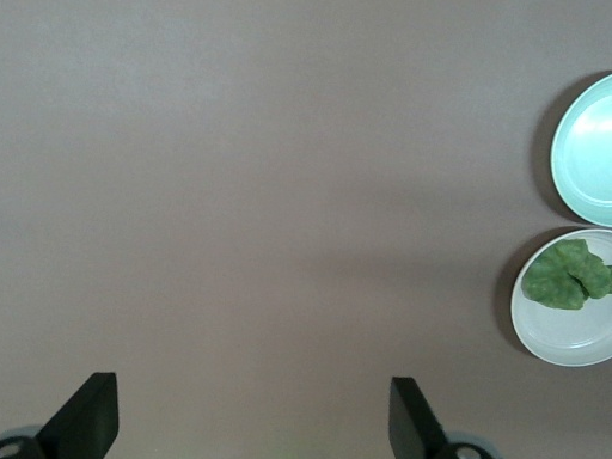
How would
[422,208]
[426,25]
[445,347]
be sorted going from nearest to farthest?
[426,25] < [422,208] < [445,347]

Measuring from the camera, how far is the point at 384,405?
0.689 m

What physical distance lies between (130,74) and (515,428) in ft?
2.423

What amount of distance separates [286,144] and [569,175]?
36.7cm

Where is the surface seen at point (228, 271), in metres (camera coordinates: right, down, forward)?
(-0.106, 0.058, 0.631)

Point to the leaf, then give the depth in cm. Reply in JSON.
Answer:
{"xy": [571, 277], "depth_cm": 63.7}

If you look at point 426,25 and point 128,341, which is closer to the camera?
point 426,25

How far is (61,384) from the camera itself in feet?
2.161

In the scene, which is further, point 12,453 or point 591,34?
point 591,34

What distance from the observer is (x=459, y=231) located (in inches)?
24.89

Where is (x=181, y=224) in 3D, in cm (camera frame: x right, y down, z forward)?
(-16.7, -0.7, 61.2)

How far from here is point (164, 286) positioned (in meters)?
0.631

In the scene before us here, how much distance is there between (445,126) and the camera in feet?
1.963

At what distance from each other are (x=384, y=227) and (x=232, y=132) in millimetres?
236

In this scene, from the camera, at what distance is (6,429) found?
2.204 feet

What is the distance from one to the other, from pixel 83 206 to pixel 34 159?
0.085 meters

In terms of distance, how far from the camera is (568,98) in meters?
0.598

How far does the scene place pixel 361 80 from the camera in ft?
1.903
